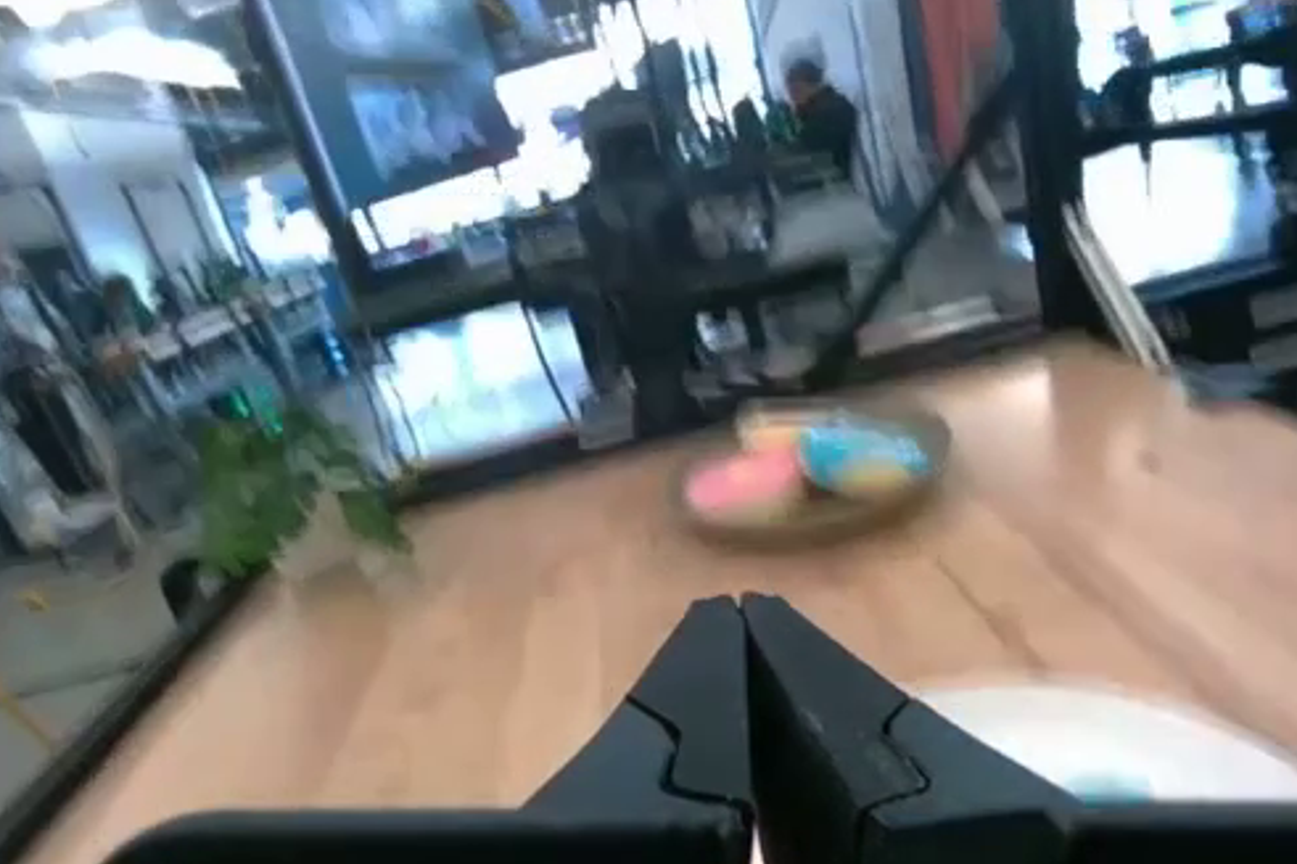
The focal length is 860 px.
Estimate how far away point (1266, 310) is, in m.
0.76
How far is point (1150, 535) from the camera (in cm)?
43.3
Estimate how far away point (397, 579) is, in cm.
65.1
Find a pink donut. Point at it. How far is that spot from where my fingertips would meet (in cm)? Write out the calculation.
Where the fingertips would meet: pixel (727, 618), depth ≈ 11.0 cm
Pink donut: pixel (743, 487), depth ≈ 55.6 cm
Forward = object depth − fingertip depth = 55.6 − 11.0 = 44.6 cm
Right of the fingertips ≈ 5.2 cm
Down from the fingertips ≈ -0.7 cm
Distance = √(forward² + right² + down²) = √(44.6² + 5.2² + (-0.7)²) = 44.9 cm
